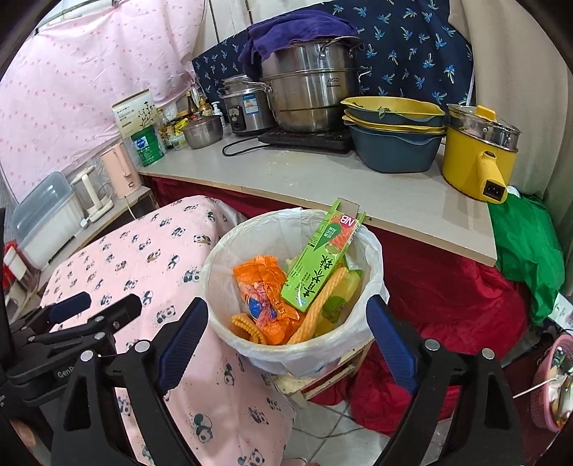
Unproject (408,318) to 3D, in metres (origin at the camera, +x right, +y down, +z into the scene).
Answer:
(0.347, 0.223, 0.547)

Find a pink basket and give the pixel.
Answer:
[552, 387]

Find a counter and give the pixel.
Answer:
(322, 179)

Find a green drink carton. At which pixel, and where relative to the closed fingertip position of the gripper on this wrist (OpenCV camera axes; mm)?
(319, 265), offset (42, -3, 173)

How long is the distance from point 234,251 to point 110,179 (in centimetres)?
86.5

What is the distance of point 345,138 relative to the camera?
0.48 m

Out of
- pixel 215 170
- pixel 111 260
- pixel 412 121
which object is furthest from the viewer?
pixel 215 170

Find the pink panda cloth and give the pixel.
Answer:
(150, 258)

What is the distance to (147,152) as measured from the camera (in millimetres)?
841

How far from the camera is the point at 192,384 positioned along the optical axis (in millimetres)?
191

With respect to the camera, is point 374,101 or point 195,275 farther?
point 374,101

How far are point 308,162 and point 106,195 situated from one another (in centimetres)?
93.3

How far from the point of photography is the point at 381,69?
583mm

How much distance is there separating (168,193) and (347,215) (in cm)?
93.6

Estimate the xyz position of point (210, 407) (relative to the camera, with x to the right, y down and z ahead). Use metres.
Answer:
(-0.080, 0.172, 0.171)

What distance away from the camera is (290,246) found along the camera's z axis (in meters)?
0.42

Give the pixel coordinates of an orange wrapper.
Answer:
(263, 287)

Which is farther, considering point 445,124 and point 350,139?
point 350,139

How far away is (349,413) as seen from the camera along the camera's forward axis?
0.66 m

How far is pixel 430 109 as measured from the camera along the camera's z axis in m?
0.36

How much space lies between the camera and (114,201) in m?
0.80

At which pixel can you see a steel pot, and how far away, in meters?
[308, 96], 0.469 meters

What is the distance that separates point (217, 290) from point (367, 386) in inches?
25.83
